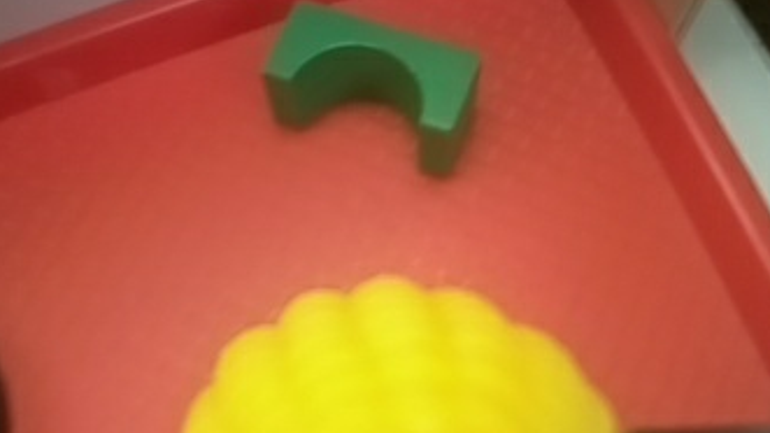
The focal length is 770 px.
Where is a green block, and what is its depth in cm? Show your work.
Position in the image: (336, 57)
Endpoints: (273, 54), (470, 119)
Size in the image = √((470 − 273)² + (119 − 54)²) = 207 px
Actual size ≈ 6.2 cm
Depth = focal length × actual size ÷ size in the image = 770 × 6.2 ÷ 207 = 23.1 cm
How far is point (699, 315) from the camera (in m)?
0.232
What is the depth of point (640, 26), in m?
0.245
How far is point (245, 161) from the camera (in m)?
0.247
